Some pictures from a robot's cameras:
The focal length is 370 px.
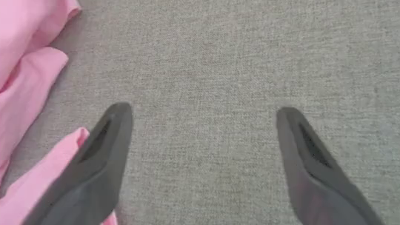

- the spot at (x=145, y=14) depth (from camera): 23.2 cm
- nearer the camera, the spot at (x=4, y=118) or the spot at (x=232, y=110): the spot at (x=232, y=110)
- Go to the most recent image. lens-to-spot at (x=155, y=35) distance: 22.0 cm
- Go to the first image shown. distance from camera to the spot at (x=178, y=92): 19.6 cm
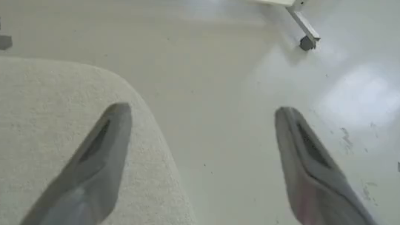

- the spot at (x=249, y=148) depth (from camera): 94.8 cm
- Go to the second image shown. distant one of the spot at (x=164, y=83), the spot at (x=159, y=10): the spot at (x=159, y=10)
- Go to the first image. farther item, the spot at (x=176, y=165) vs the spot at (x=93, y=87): the spot at (x=93, y=87)
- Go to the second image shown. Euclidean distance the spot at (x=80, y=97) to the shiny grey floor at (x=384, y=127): 114.1 cm
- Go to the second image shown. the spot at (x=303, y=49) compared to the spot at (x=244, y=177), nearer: the spot at (x=244, y=177)
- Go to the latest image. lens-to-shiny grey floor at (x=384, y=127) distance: 124.7 cm
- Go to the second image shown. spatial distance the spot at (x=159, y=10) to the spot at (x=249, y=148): 52.2 cm
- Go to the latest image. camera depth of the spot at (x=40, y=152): 32.2 cm
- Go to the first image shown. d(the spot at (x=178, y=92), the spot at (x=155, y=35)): 4.7 cm
